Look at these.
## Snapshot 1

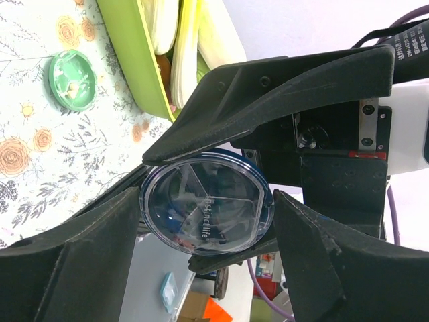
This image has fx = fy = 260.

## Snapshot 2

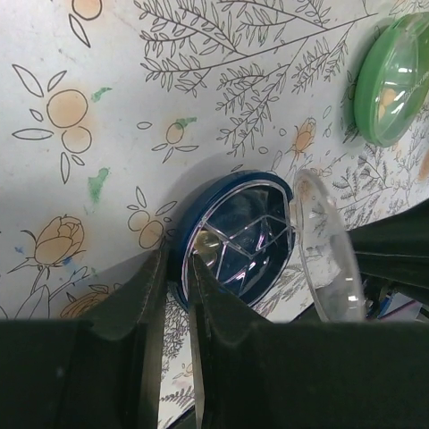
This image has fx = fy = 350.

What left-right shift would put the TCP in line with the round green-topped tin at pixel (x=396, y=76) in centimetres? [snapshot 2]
Right: 13.1 cm.
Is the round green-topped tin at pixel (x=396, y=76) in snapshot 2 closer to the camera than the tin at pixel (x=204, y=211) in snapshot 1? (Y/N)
N.
